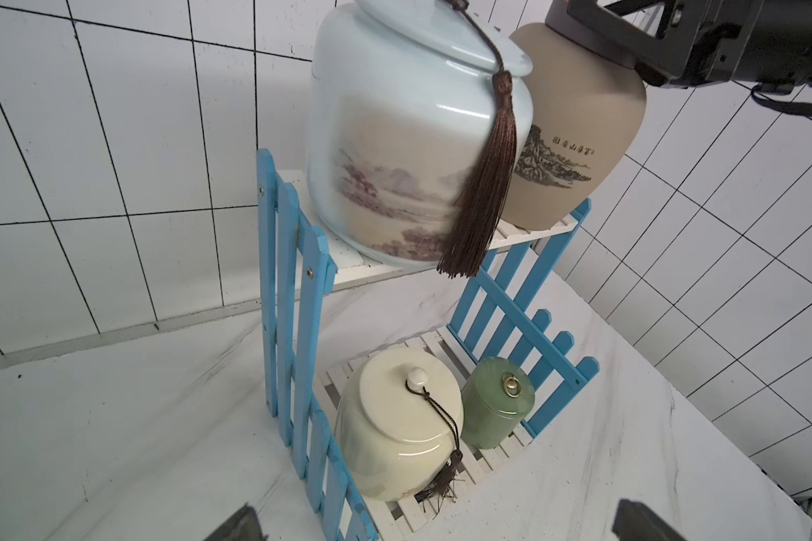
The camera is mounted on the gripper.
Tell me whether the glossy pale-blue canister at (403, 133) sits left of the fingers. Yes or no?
Yes

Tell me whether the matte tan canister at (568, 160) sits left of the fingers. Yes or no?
No

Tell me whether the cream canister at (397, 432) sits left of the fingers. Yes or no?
Yes

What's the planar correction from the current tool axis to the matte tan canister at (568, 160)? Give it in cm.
To line the gripper up with the matte tan canister at (568, 160) in its own frame, it should move 10.0 cm right and 6.4 cm up.

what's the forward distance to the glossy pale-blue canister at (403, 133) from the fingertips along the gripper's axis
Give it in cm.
Along the tool axis, the glossy pale-blue canister at (403, 133) sits beyond the tool tip by 11.6 cm.

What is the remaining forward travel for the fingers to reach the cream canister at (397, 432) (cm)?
For the fingertips to be even with the cream canister at (397, 432), the arm must advance 16.7 cm.

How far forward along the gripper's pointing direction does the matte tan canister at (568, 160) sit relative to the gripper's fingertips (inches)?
Counting only the direction the gripper points, the matte tan canister at (568, 160) is ahead of the jaw tips by 8.6 in.

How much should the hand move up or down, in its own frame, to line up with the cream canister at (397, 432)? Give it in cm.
For the arm to point straight at the cream canister at (397, 432), its up/down shift in the tool frame is 13.3 cm down.

